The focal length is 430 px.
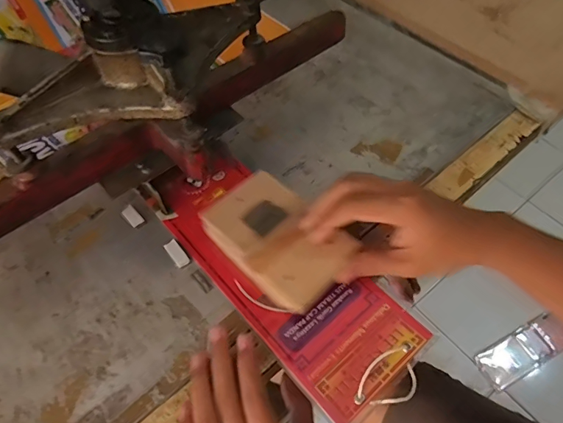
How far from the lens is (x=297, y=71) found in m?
0.57

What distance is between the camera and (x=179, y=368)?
0.36 m

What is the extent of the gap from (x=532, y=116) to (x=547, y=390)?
39.39 inches

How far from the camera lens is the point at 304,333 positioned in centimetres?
36.5

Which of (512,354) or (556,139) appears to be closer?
(512,354)

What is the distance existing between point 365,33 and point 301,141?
9.15 inches

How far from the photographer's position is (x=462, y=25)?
604 mm

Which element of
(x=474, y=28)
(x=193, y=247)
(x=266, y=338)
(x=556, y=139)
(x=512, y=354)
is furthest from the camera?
(x=556, y=139)

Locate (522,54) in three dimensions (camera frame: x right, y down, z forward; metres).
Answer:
(0.321, -0.208, 0.560)

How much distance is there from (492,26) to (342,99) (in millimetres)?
268

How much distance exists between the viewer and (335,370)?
0.34 metres

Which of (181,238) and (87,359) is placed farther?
(181,238)

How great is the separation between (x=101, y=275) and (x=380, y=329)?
26.0cm

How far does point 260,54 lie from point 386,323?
0.962ft

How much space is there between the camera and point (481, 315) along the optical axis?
1.26m

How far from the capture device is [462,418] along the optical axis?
51.3 cm

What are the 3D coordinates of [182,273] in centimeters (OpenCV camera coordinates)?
(-9.2, 5.8, 41.1)

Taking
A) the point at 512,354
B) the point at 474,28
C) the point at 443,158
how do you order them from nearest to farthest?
1. the point at 443,158
2. the point at 474,28
3. the point at 512,354

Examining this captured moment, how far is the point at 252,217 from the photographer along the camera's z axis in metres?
0.39

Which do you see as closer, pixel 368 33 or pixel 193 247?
pixel 193 247

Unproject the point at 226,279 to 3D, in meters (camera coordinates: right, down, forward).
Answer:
(-0.050, 0.062, 0.401)

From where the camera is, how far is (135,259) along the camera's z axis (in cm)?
42.3

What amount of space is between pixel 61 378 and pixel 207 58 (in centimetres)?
29.1
